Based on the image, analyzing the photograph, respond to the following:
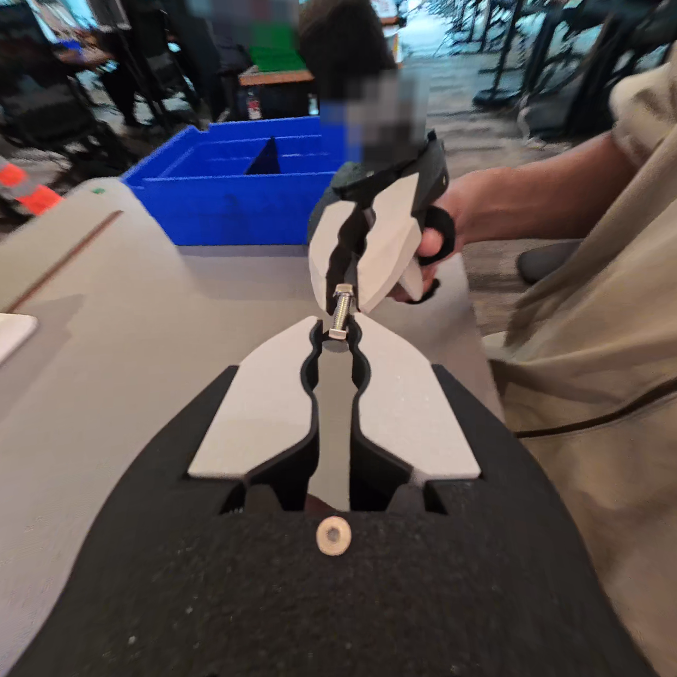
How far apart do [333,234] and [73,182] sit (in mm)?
3500

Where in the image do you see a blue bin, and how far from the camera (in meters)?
(227,190), 0.352 meters

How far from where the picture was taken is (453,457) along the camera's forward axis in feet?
0.217

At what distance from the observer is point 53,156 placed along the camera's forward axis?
2.813 metres

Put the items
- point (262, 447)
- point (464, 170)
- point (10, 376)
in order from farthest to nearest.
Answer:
point (464, 170), point (10, 376), point (262, 447)

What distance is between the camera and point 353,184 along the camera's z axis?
0.193 metres

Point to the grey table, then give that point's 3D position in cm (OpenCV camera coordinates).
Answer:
(110, 348), at (-25.7, 1.1, 31.9)

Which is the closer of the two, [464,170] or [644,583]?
[644,583]

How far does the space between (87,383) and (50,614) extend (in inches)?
12.91

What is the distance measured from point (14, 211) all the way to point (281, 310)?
292.3 centimetres

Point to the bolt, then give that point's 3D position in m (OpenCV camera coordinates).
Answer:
[342, 311], at (0.002, -0.013, 0.140)

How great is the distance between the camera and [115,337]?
0.329 m

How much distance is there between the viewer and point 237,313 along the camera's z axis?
338 mm

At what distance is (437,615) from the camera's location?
0.134ft

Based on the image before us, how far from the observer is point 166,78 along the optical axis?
2.781 meters

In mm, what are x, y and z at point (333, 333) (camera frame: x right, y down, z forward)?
(-2, -3, 133)

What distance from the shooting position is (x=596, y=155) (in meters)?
0.282

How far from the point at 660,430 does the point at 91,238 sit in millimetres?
730

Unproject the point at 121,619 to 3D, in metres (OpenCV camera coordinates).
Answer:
(-0.031, 0.040, 0.040)

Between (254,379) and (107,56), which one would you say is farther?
(107,56)
